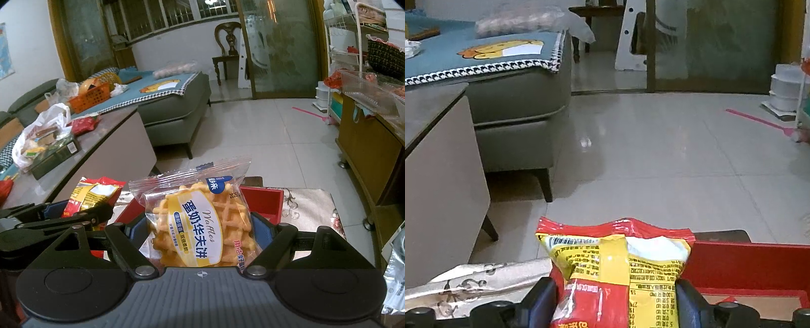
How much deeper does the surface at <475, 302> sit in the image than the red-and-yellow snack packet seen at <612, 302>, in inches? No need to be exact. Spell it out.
Nine inches
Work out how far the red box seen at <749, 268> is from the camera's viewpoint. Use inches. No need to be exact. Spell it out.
Fourteen inches
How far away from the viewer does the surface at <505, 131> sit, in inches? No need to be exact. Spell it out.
Thirty-three inches
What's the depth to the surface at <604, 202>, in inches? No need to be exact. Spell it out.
Thirty-nine inches
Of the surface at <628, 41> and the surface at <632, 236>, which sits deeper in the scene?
The surface at <628, 41>
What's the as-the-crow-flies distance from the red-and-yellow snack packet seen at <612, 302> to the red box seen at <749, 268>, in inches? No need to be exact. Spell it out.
Eleven inches
